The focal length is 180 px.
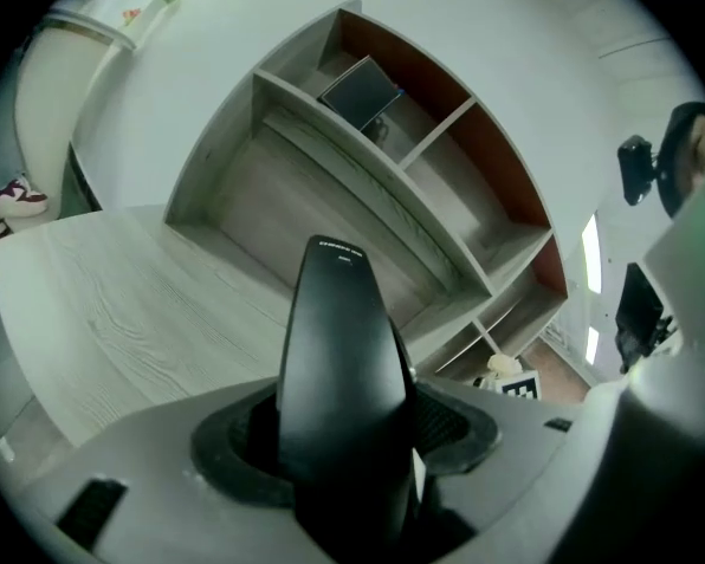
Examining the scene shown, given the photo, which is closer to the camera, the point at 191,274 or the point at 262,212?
the point at 191,274

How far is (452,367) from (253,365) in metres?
0.601

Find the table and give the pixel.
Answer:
(116, 305)

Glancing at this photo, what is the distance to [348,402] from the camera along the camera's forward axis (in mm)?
80

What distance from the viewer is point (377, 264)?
1.415ft

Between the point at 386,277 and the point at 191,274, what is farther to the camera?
the point at 386,277

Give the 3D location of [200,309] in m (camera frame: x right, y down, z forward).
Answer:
(-0.229, 0.040, 0.219)

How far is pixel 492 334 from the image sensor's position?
0.477m

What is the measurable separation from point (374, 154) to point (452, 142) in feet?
0.839

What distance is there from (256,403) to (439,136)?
522 mm

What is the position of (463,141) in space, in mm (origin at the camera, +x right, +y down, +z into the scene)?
(244, -314, 301)

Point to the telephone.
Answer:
[338,352]

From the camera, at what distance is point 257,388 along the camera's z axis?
0.084 meters

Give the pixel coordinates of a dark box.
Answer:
(359, 92)

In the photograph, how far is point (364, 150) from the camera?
24.1cm

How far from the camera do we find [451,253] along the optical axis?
1.160ft

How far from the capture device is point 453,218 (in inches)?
15.17

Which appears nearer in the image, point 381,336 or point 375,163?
point 381,336

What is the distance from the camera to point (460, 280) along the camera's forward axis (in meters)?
0.413

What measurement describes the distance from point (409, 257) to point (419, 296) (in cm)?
11.2
